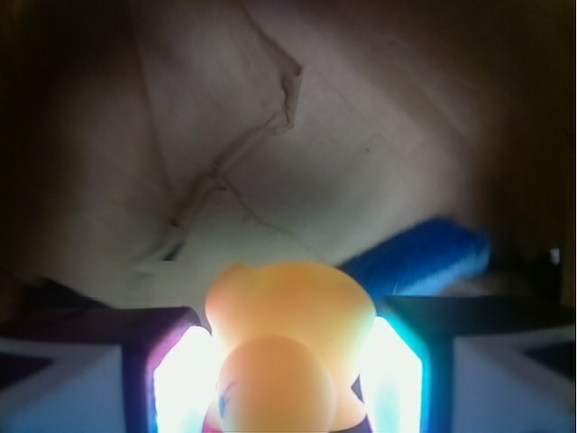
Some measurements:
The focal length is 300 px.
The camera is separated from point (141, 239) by 131 mm.
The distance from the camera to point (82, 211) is 124 mm.
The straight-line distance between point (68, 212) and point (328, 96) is 118 mm.
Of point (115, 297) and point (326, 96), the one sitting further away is point (115, 297).
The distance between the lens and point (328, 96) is 115 mm.
